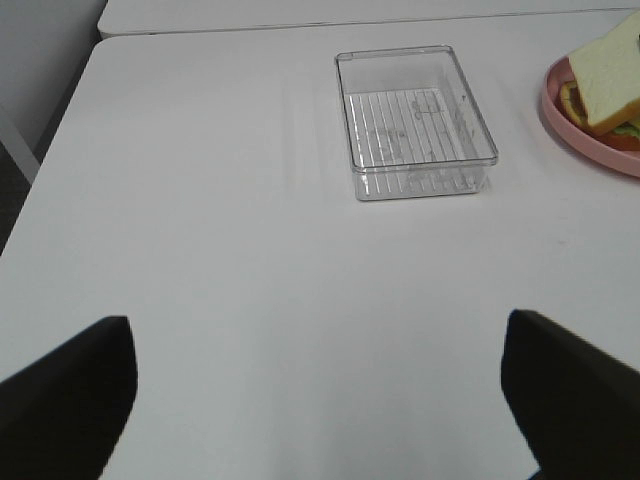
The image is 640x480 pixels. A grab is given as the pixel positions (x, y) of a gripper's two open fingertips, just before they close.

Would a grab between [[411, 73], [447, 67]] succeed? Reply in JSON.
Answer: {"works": false, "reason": "slips"}

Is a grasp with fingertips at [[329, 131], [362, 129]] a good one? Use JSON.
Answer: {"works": true}

